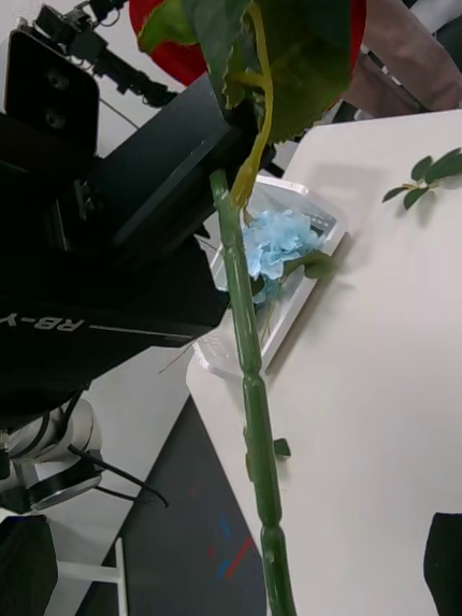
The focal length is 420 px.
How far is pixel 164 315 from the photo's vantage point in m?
0.15

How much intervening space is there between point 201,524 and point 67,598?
183.9 centimetres

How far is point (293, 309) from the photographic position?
0.76 meters

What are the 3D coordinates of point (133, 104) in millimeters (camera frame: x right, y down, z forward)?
(-513, -1072, 2241)

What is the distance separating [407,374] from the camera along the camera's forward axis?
53.1 centimetres

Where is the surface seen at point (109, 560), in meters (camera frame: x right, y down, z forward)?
(-0.932, 1.932, 3.150)

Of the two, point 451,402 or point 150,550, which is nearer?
point 451,402

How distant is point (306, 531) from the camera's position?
0.58 metres

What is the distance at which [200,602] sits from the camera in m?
1.99

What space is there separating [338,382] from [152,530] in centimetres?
256.4

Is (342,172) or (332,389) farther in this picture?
(342,172)

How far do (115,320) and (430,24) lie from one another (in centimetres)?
261.1

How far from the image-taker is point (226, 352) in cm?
86.9

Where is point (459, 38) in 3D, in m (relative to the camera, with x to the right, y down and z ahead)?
(1.041, -1.231, 1.939)

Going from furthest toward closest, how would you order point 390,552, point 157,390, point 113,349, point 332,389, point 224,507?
point 157,390, point 224,507, point 332,389, point 390,552, point 113,349

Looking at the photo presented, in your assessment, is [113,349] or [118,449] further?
[118,449]

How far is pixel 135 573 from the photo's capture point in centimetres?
270.5

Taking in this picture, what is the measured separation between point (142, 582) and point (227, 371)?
2468 millimetres

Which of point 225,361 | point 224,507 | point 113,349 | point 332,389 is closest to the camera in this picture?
point 113,349

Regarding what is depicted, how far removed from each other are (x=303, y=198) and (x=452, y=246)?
267 mm

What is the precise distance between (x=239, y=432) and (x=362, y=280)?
14.85 inches

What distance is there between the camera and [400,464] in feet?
1.62

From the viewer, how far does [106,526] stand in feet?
10.11
